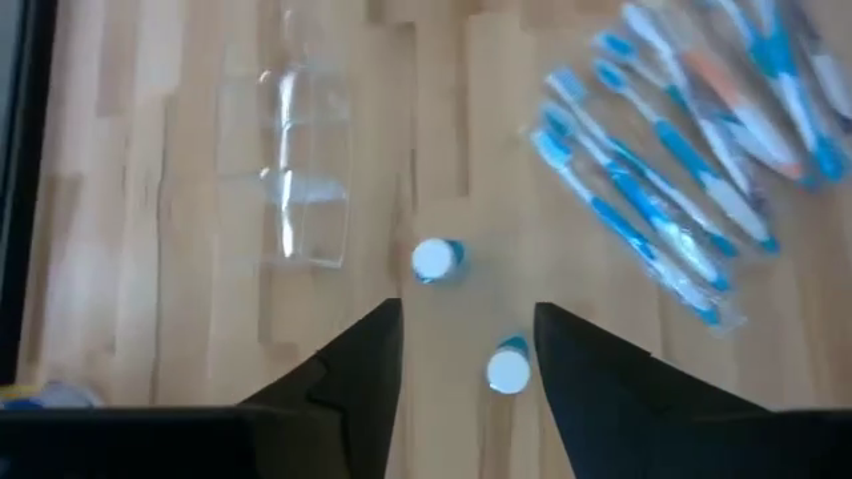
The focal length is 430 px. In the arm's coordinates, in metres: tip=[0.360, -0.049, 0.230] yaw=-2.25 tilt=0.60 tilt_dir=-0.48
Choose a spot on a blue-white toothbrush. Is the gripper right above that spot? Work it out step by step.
Blue-white toothbrush: pixel (646, 201)
Where the gripper would land: (484, 336)
Gap right in the picture ≈ 0.119 m
Gap up in the picture ≈ 0.092 m
Picture right, in the arm's axes = (cos(yaw), sin(yaw)) = (cos(-2.25), sin(-2.25)) = (-0.628, -0.778)
Picture up, in the arm's axes = (-sin(yaw), cos(yaw)) = (0.778, -0.628)
Move = gap right × picture right + gap up × picture up = 0.119 × (-0.628, -0.778) + 0.092 × (0.778, -0.628) = (-0.003, -0.150) m
New position = tip + move = (0.360, -0.049) + (-0.003, -0.150) = (0.357, -0.199) m
Distance to move = √((-0.003)² + (-0.150)²) = 0.150 m
Lined up (within 0.02 m)? 0.150 ≥ 0.02, so no
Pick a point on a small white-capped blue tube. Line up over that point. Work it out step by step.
Small white-capped blue tube: pixel (439, 253)
Where the gripper would land: (484, 336)
Gap right in the picture ≈ -0.022 m
Gap up in the picture ≈ 0.043 m
Picture right, in the arm's axes = (cos(yaw), sin(yaw)) = (cos(-2.25), sin(-2.25)) = (-0.628, -0.778)
Picture up, in the arm's axes = (-sin(yaw), cos(yaw)) = (0.778, -0.628)
Move = gap right × picture right + gap up × picture up = -0.022 × (-0.628, -0.778) + 0.043 × (0.778, -0.628) = (0.047, -0.010) m
New position = tip + move = (0.360, -0.049) + (0.047, -0.010) = (0.407, -0.059) m
Distance to move = √(0.047² + (-0.010)²) = 0.048 m
Lined up before the move (within 0.02 m)? 0.048 ≥ 0.02, so no
